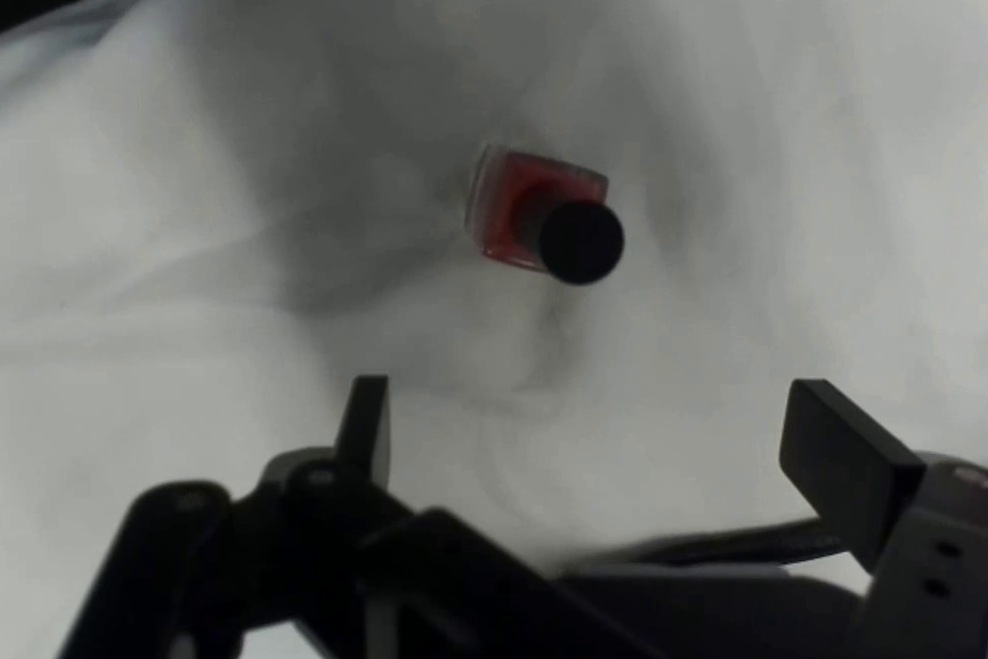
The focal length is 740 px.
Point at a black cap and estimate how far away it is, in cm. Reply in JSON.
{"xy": [582, 236], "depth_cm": 14.7}
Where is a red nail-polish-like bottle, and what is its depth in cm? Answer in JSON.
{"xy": [542, 226], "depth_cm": 14.8}
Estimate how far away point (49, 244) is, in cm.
21.7
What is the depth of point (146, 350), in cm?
22.6
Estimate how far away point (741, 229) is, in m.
0.229
